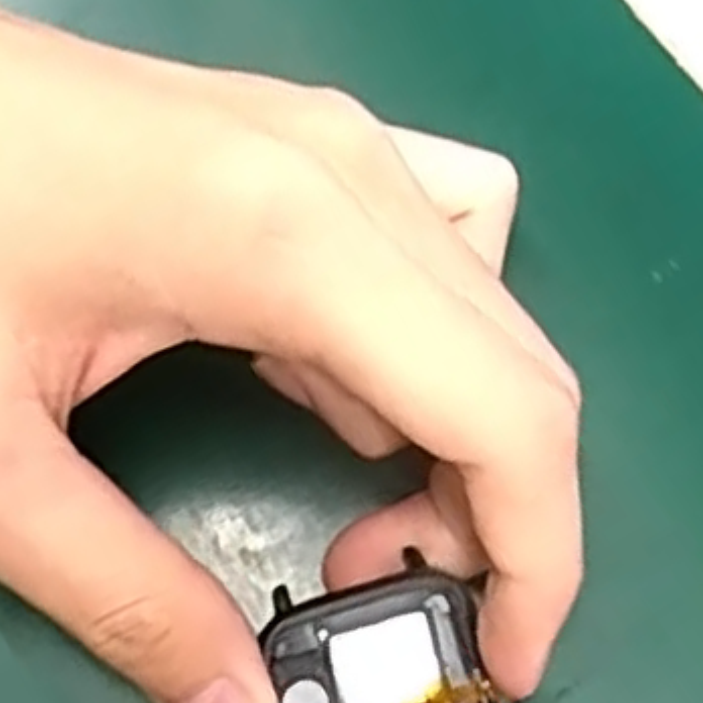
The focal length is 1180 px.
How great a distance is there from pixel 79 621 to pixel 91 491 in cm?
1.9

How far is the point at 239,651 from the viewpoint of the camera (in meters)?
0.182

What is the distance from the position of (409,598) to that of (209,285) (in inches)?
2.71

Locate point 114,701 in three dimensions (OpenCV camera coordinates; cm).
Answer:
(-4.0, 6.0, 20.7)

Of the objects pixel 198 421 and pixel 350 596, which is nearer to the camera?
pixel 350 596

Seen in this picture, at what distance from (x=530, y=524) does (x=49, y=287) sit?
7.7cm

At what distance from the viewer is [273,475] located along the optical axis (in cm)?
23.8

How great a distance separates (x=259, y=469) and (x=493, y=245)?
0.065m

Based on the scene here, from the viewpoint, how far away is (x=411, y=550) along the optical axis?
20.0 centimetres

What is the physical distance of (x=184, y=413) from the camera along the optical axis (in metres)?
0.232

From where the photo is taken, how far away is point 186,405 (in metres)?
0.231

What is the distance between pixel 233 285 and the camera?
16.1 cm

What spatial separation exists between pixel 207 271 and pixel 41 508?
43 millimetres

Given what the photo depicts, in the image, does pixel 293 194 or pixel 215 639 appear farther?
pixel 215 639

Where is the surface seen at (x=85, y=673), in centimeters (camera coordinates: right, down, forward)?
(-4.5, 5.5, 20.8)

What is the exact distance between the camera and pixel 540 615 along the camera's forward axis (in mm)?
178

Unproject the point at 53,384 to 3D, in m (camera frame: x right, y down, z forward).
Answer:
(-0.044, 0.005, 0.178)

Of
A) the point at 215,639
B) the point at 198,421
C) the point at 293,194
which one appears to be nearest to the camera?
the point at 293,194

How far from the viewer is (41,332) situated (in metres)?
0.174

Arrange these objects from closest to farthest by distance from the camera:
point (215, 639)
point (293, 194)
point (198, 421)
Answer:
1. point (293, 194)
2. point (215, 639)
3. point (198, 421)

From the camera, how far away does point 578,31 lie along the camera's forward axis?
0.833 feet

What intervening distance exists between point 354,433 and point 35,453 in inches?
2.31

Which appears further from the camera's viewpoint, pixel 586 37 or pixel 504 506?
pixel 586 37
